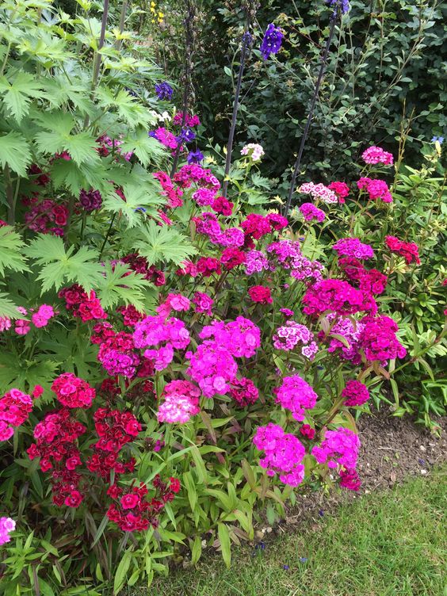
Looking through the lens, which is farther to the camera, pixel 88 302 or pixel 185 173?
pixel 185 173

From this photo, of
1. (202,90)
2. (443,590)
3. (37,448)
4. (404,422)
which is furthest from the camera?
(202,90)

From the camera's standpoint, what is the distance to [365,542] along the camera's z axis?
246 cm

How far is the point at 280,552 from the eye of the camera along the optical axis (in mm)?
2377

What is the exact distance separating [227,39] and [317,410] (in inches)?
171

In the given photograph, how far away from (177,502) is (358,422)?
164 centimetres

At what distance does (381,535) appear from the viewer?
252cm

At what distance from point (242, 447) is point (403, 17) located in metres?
3.86

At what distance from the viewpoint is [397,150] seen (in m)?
4.30

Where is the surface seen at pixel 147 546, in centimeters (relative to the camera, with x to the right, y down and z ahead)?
(-30, 98, 193)

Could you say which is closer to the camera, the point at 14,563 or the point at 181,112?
the point at 14,563

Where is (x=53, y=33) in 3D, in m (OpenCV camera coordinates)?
(-0.80, -1.24, 2.31)

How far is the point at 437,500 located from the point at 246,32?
120 inches

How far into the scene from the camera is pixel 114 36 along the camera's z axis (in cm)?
209

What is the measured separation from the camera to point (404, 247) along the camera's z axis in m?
2.70

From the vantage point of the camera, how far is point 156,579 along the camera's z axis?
2.14m

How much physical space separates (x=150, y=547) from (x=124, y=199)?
147 cm

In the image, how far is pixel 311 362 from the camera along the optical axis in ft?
8.17

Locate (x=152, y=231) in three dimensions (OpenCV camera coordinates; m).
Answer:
(-0.30, -0.28, 2.10)

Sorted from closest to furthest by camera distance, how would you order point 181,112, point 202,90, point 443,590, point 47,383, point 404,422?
point 47,383, point 443,590, point 404,422, point 181,112, point 202,90

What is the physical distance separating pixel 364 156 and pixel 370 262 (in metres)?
0.75

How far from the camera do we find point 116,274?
1955 millimetres

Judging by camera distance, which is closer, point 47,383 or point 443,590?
point 47,383
